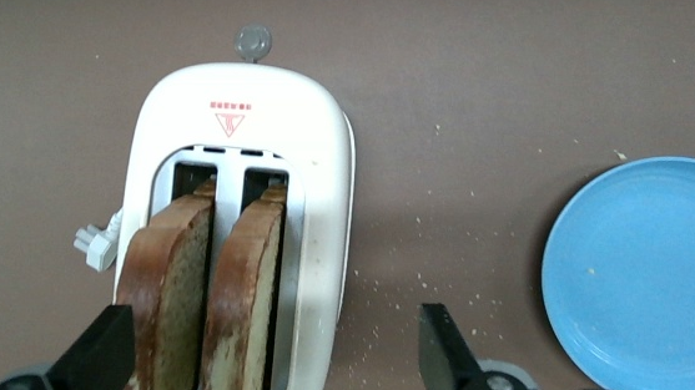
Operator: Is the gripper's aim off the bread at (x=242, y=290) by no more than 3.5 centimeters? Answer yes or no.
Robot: yes
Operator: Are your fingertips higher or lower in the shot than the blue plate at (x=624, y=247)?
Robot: lower
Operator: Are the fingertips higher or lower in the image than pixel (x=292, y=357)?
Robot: higher
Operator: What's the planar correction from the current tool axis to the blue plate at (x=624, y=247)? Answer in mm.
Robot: right 271 millimeters, down 54 millimeters
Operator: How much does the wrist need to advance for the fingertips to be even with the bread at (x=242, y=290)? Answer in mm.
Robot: 34 millimeters
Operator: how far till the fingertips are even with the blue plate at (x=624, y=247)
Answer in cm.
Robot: 22.8 centimeters
